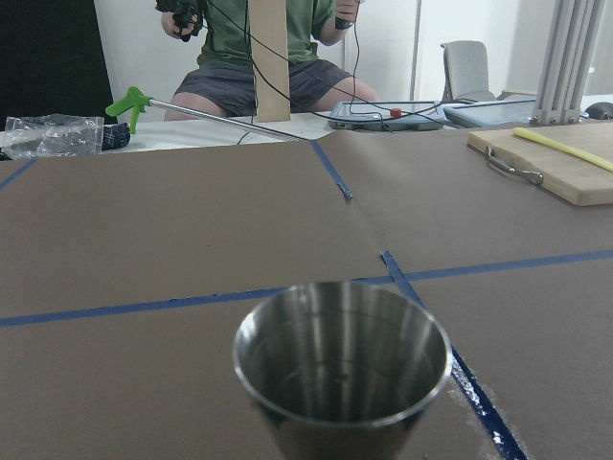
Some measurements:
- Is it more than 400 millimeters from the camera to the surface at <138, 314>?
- no
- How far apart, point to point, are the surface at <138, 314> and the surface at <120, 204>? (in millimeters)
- approximately 213 millimeters
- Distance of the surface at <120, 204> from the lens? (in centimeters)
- approximately 47.9 centimeters
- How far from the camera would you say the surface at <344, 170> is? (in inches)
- approximately 21.8 inches
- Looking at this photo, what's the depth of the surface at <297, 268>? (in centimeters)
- approximately 35.0 centimeters
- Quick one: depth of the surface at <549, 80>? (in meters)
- approximately 0.672 meters
